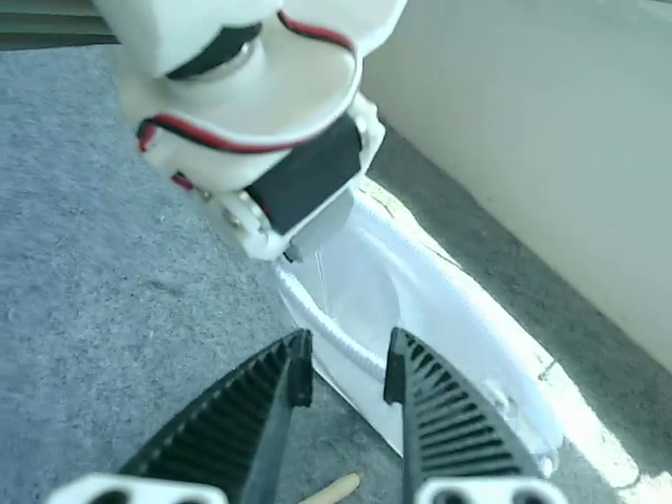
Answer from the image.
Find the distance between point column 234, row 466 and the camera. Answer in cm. 8.2 centimeters, roughly.
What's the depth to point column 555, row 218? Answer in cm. Looks like 48.3 centimeters.
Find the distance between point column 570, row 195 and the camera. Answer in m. Estimated at 0.466 meters.
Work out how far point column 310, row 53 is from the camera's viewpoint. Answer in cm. It's about 11.2 centimeters away.
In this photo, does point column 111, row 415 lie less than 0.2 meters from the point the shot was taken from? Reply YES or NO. NO
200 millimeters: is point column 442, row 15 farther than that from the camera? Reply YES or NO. YES
